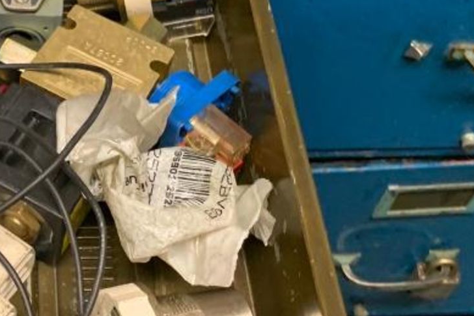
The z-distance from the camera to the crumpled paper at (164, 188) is 0.63 m.
